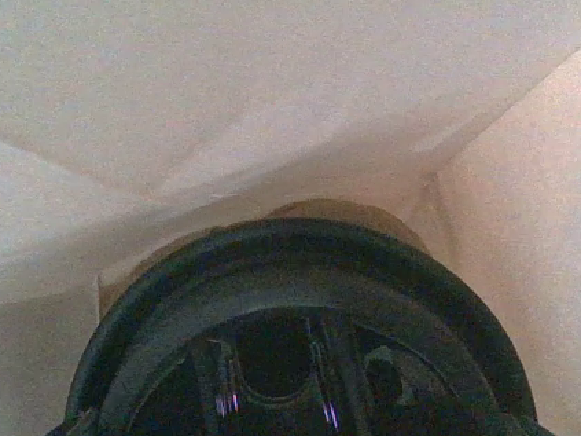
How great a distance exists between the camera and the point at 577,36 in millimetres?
127

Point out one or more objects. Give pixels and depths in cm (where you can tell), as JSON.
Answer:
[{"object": "takeout coffee", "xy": [294, 381], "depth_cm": 8.8}, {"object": "paper bag", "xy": [261, 79]}]

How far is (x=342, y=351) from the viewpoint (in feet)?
0.28

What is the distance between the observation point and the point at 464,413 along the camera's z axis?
0.285ft

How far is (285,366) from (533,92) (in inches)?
3.94

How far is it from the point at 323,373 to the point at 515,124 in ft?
0.32

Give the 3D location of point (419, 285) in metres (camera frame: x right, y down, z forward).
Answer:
(0.023, 0.012, 0.095)

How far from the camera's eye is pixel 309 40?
0.354 ft

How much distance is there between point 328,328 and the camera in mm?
86

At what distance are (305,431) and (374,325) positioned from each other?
0.02 meters

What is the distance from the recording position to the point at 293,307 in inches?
3.31

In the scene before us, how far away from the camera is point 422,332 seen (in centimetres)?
8.6

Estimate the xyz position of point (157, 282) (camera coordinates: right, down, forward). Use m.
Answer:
(-0.023, 0.011, 0.093)

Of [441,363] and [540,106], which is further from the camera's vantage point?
[540,106]

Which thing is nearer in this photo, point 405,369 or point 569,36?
point 405,369

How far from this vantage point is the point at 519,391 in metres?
0.10

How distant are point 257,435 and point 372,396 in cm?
2.0
